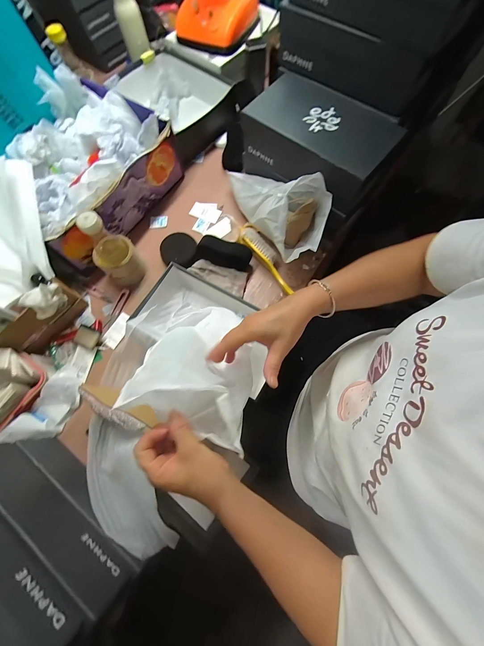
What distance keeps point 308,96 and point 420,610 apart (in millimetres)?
740

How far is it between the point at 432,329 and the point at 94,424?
0.557 metres

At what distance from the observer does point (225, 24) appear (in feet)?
2.180

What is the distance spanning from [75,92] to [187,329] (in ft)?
2.070

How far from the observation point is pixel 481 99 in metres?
0.750

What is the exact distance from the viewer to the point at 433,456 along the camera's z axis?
203 mm

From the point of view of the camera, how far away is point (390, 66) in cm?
51.0

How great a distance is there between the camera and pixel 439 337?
0.248m

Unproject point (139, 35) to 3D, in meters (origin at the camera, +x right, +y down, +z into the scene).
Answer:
(-0.287, -0.808, 0.733)

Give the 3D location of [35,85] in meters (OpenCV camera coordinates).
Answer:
(-0.448, -0.514, 0.565)

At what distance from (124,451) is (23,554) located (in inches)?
6.13

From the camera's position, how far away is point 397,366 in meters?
0.276

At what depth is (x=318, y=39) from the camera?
0.509 metres

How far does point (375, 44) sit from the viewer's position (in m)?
0.456

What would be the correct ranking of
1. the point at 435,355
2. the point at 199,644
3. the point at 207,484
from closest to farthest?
1. the point at 435,355
2. the point at 207,484
3. the point at 199,644

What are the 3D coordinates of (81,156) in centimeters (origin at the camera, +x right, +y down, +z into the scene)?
(-38.5, -39.8, 62.3)

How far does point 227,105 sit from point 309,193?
1.379 ft

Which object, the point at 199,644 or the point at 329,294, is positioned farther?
the point at 199,644

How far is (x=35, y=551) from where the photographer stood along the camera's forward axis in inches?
12.46

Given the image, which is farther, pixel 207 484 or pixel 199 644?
pixel 199 644

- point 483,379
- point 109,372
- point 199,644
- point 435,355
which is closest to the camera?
point 483,379

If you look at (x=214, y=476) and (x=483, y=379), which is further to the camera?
(x=214, y=476)

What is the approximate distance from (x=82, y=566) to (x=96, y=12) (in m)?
1.249
